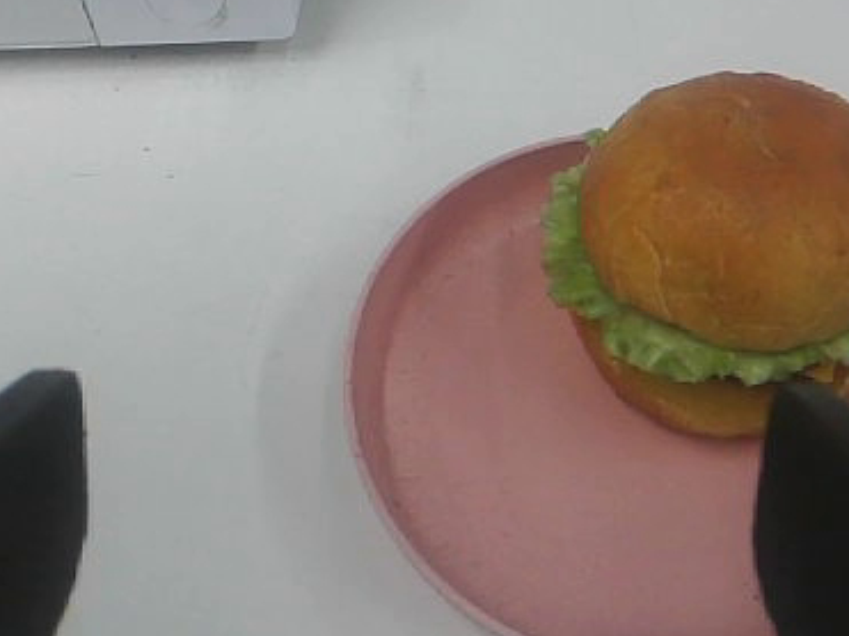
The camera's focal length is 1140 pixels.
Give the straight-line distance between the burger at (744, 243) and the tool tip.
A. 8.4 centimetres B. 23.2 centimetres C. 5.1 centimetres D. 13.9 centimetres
B
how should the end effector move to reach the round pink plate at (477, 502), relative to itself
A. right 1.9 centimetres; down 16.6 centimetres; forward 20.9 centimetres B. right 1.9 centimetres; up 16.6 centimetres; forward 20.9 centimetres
A
